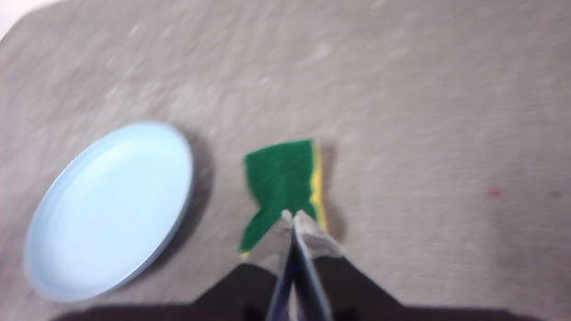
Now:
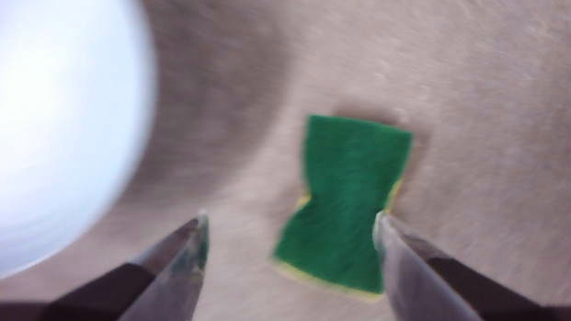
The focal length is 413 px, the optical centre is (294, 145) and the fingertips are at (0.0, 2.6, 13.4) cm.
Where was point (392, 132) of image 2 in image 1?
[299, 142]
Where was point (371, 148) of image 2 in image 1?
[289, 155]
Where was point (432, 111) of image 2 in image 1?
[331, 134]
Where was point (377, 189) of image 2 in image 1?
[301, 180]
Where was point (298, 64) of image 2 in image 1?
[237, 142]
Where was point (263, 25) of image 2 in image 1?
[211, 129]
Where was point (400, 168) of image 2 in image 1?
[312, 162]
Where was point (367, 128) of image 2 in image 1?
[282, 146]
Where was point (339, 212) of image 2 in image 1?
[278, 202]
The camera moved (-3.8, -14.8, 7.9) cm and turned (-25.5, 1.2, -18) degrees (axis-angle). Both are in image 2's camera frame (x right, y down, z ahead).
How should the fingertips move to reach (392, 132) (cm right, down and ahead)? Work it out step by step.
In image 1: (299, 142)
Lens distortion: small
Without the rotation = (299, 142) rotated by (25.5, -1.2, 18) degrees = (322, -52)
Disparity in y = -52 − 132 = -184 px
Pixels from centre = -52 − 145 = -197 px
Depth = (focal length × move down − pixels from centre × move ahead) ÷ disparity = (413 × (-14.8) − (-197) × 7.9) ÷ (-184) = (-6112.4 − (-1556.3)) ÷ (-184) = -4556.1 ÷ (-184) = 24.8 cm
Right of the camera = (x − centre x) × depth ÷ focal length = (392 − 294) × 24.8 ÷ 413 = 5.9 cm
Down from the camera = (y − centre y) × depth ÷ focal length = (132 − 145) × 24.8 ÷ 413 = -0.8 cm
From the fingertips = (right, down, depth) − fingertips = (5.9, -0.8, 24.8) − (0.0, 2.6, 13.4) = (5.9, -3.4, 11.4) cm
Between the fingers? no
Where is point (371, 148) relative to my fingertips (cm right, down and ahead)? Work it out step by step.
In image 1: (289, 155)
Lens distortion: small
Without the rotation = (289, 155) rotated by (25.5, -1.2, 18) degrees = (307, -40)
Disparity in y = -40 − 148 = -188 px
Pixels from centre = -40 − 145 = -185 px
Depth = (focal length × move down − pixels from centre × move ahead) ÷ disparity = (413 × (-14.8) − (-185) × 7.9) ÷ (-188) = (-6112.4 − (-1461.5)) ÷ (-188) = -4650.9 ÷ (-188) = 24.7 cm
Right of the camera = (x − centre x) × depth ÷ focal length = (371 − 294) × 24.7 ÷ 413 = 4.6 cm
Down from the camera = (y − centre y) × depth ÷ focal length = (148 − 145) × 24.7 ÷ 413 = 0.2 cm
From the fingertips = (right, down, depth) − fingertips = (4.6, 0.2, 24.7) − (0.0, 2.6, 13.4) = (4.6, -2.4, 11.3) cm
Between the fingers? no
